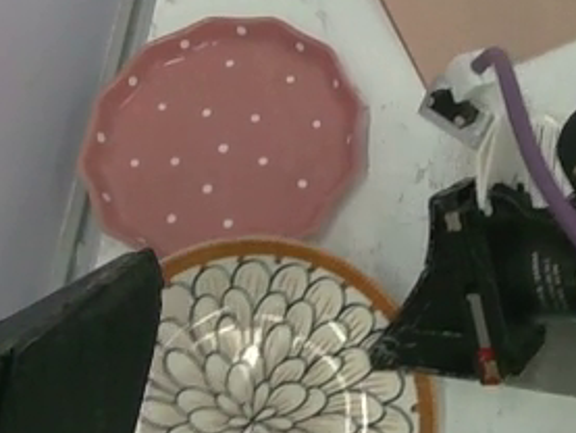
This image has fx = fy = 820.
> Do you think the spot at pixel (x=84, y=40) or the spot at pixel (x=283, y=157) is closer to the camera?
Should be the spot at pixel (x=283, y=157).
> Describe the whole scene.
A pink plate with white dots and a plate with a petal pattern and an orange-brown rim lie on a scuffed white surface. Black gripper parts come in from the left and right, and a purple cable runs along the right side. A flat tan item is at the top right.
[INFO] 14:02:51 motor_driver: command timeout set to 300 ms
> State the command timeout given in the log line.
The command timeout is 300 ms.
> how far away is the spot at pixel (x=227, y=350) from the camera in this shot
It's roughly 49.5 centimeters from the lens.
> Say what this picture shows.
Two patterned plates lie on a white surface, with black gripper parts reaching in from the sides.
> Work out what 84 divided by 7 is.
84 divided by 7 is 12.
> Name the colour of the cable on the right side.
Purple
> Can you tell me which is farther away, the spot at pixel (x=516, y=223) or the pink speckled plate at pixel (x=223, y=132)?
The pink speckled plate at pixel (x=223, y=132), by depth.
